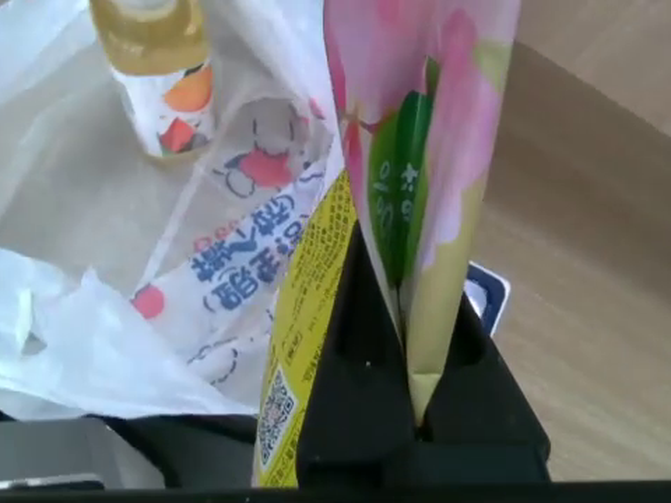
the bottle at pixel <157, 70> depth estimate (centimeters): 27
the spot at <221, 175> depth estimate (centimeters): 40
the spot at <643, 299> depth estimate (centimeters): 48
